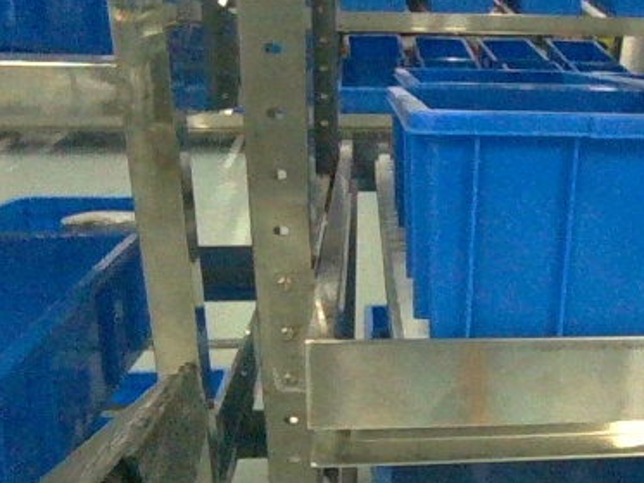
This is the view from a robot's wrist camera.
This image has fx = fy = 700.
Input: The surface at (266, 52) closer than 300 mm to the lens?
Output: no
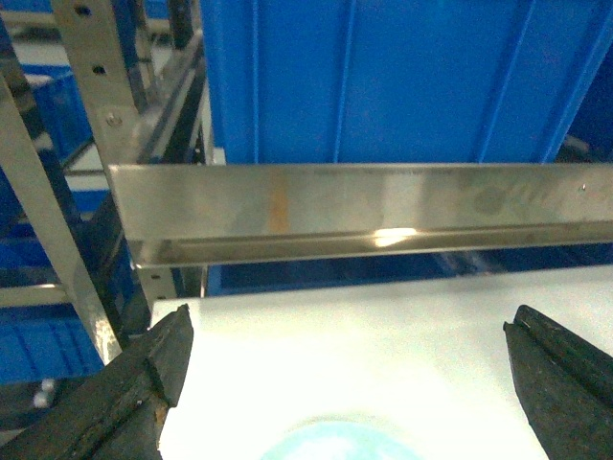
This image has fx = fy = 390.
Input: The surface at (9, 157) closer than 200 mm to the lens?
Output: no
